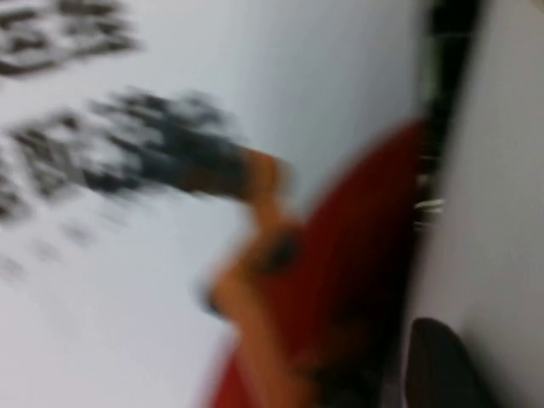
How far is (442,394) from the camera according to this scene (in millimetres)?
82

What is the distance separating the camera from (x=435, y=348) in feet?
0.314

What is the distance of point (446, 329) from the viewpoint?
10.5cm

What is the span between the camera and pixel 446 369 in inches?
3.51
